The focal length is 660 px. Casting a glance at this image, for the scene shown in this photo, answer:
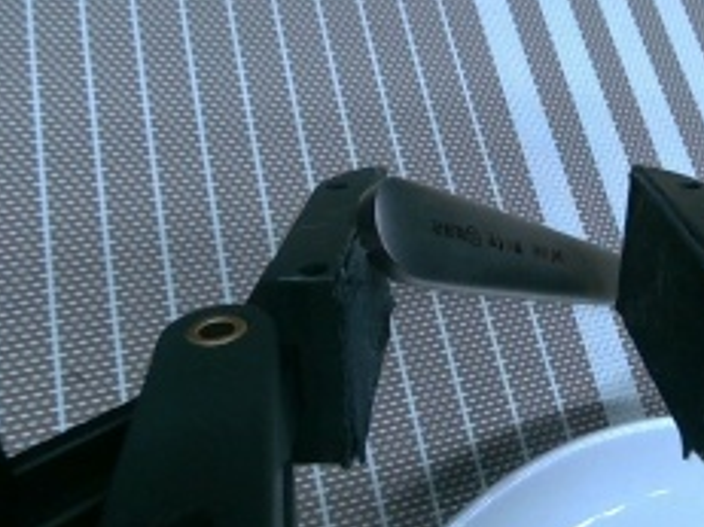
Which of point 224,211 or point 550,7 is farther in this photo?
point 550,7

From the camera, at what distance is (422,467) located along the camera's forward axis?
0.16 metres

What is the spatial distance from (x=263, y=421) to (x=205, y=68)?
0.15 meters

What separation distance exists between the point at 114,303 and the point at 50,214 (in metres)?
0.03

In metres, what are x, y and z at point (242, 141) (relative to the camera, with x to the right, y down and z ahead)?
(-0.029, -0.033, 0.188)

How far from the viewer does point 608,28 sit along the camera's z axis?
213 mm

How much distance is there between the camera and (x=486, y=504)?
14.4 centimetres

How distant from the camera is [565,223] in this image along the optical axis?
0.19 meters

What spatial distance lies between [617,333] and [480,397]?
0.147 ft

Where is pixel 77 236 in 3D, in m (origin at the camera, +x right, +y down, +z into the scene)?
(-0.066, -0.007, 0.176)

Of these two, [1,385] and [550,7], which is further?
[550,7]

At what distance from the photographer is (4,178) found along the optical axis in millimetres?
179

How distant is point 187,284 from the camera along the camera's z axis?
0.571ft

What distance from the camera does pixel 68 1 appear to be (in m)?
0.20

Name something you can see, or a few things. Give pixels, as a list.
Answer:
- fork handle (495, 248)

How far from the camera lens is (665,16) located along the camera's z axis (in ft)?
0.71

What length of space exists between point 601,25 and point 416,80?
0.235ft

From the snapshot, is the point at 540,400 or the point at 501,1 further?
the point at 501,1
